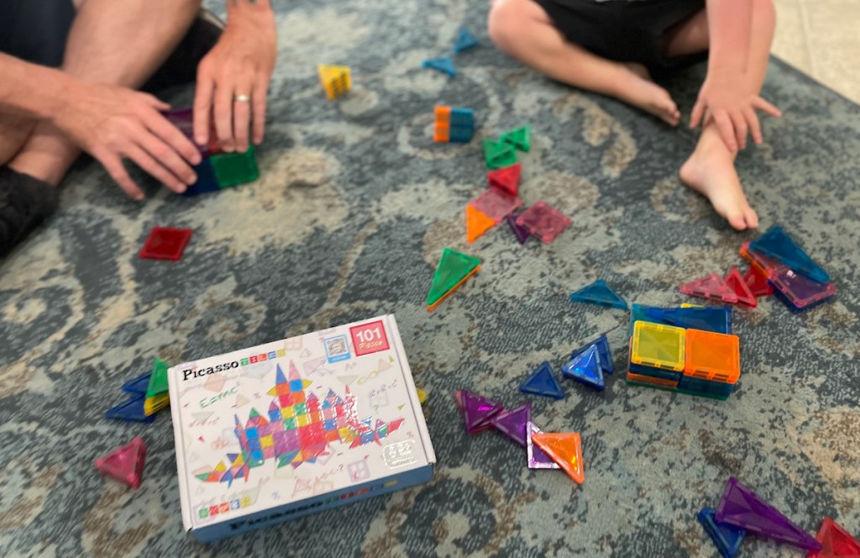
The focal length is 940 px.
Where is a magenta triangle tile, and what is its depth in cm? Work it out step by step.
Location: (759, 517)
Endpoints: (722, 497), (820, 549)
Size in the image = √((820 − 722)² + (549 − 497)²) = 111 px
True size ≈ 13.1 cm
Distance = focal length × true size / size in the image = 940 × 13.1 / 111 = 110.9 cm
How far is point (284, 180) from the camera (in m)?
1.52
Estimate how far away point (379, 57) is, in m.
1.76
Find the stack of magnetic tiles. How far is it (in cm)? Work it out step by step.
Location: (684, 350)
Endpoints: (631, 338), (740, 362)
Size in the image = √((740 − 631)² + (362 − 338)²) = 112 px
True size ≈ 14.5 cm
Distance = focal length × true size / size in the image = 940 × 14.5 / 112 = 121.7 cm
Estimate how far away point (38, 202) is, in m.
1.44
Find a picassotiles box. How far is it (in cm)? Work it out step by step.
Location: (295, 429)
Endpoints: (179, 465), (414, 390)
Size in the image = √((414 − 179)² + (465 − 390)²) = 247 px
True size ≈ 30.0 cm
Distance = focal length × true size / size in the image = 940 × 30.0 / 247 = 114.2 cm
